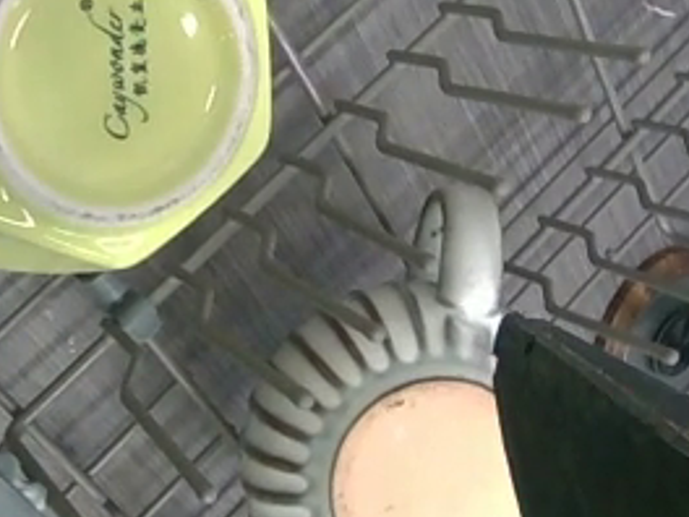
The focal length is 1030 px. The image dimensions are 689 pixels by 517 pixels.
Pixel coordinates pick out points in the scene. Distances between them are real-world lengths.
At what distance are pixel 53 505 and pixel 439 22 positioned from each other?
227mm

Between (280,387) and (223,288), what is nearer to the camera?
(280,387)

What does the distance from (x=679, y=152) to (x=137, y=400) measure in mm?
296

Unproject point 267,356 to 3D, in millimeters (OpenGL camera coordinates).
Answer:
(-30, -37, -388)

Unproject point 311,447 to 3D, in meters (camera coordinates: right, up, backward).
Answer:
(-0.009, -0.050, -0.278)

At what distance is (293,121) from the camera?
1.197ft

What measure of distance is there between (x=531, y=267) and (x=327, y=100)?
0.144 m

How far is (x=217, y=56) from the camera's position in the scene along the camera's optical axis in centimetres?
16.3

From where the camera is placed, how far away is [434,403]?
0.277 m

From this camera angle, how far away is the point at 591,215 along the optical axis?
480mm

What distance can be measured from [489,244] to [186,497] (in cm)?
16.7

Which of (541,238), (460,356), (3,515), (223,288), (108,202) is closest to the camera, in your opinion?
(108,202)

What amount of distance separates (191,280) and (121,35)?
0.203 metres

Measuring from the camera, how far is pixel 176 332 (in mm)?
361

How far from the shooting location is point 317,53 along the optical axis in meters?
0.361

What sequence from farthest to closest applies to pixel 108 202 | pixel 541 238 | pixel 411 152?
pixel 541 238 → pixel 411 152 → pixel 108 202

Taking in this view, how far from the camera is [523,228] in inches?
17.99

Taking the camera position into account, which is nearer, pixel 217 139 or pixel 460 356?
pixel 217 139

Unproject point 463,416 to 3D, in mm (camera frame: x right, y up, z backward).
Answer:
(30, -41, -277)

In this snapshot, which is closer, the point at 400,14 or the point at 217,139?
the point at 217,139

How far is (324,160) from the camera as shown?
0.378 metres

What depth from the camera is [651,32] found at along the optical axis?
468mm

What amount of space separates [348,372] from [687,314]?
30.5 cm
